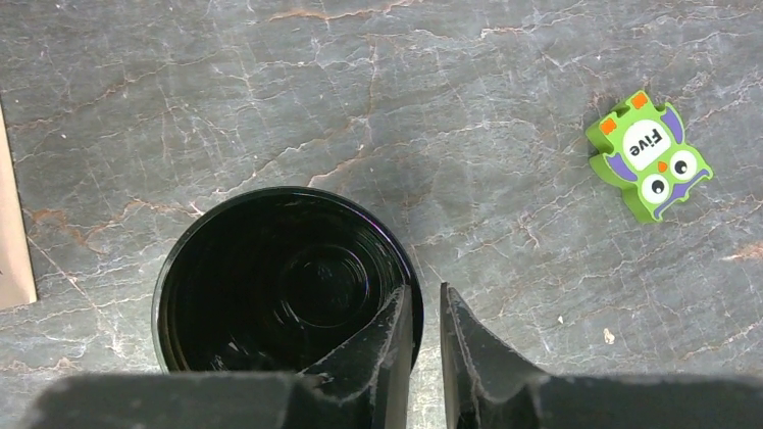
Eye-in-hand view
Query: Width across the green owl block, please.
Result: Just about 68 millimetres.
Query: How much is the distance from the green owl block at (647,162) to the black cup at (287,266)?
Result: I get 211 millimetres.
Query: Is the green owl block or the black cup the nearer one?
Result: The black cup, by the look of it.
